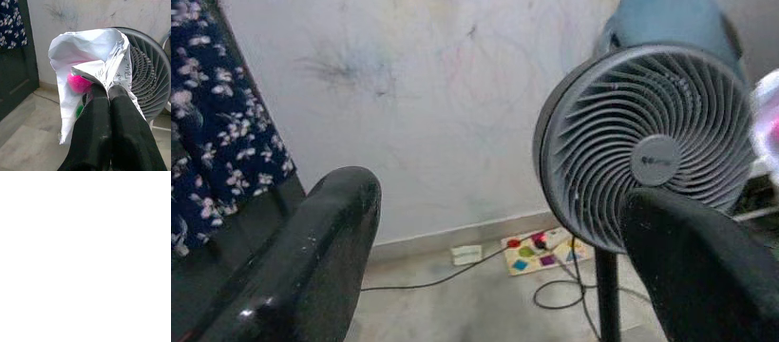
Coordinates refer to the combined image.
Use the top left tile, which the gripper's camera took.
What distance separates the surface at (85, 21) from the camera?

1027 mm

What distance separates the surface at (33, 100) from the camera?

1245 mm

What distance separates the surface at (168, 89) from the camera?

312 mm

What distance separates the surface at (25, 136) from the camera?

958 mm

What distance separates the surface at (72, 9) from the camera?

1014 mm

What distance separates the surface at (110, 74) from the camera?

92 mm

